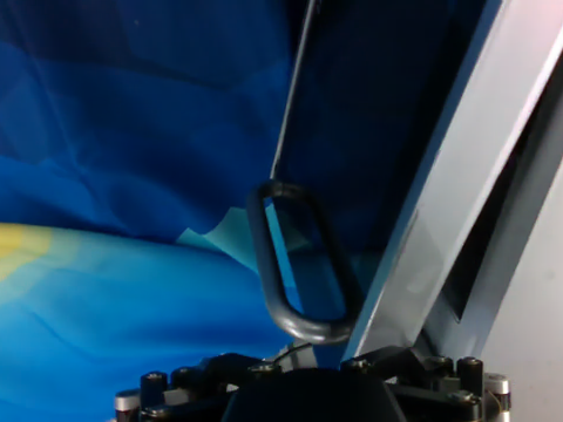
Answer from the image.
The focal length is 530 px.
<question>Checking: how far is point (15, 281) from my camera right now?</question>
<answer>0.512 meters</answer>
<question>which is nearer, point (330, 120) or point (117, 305)</question>
<answer>Point (330, 120)</answer>
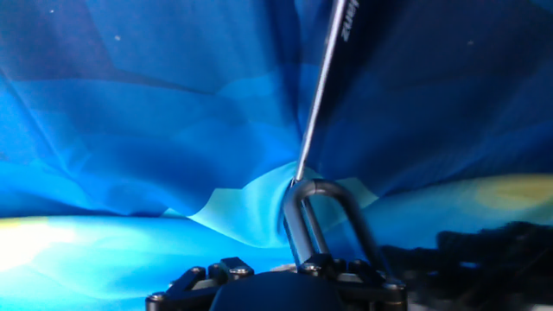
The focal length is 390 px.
<question>Checking: how far is point (335, 153) from my camera right now?</question>
<answer>0.401 meters</answer>
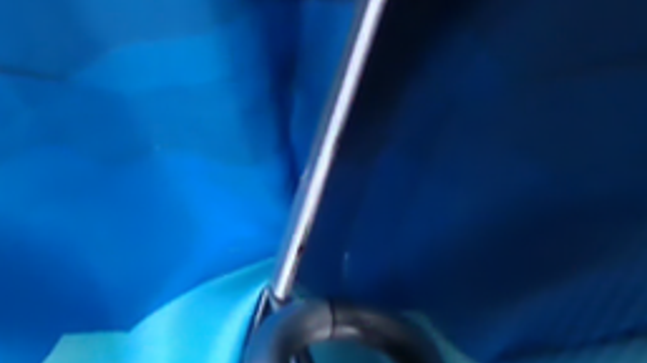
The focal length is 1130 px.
<question>Checking: how far is point (268, 182) from my camera right now?</question>
<answer>0.388 meters</answer>
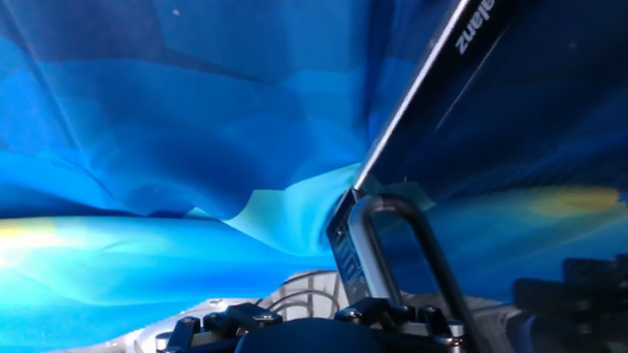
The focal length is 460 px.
<question>Checking: how far is point (318, 70) from my camera right now?</question>
<answer>0.315 meters</answer>
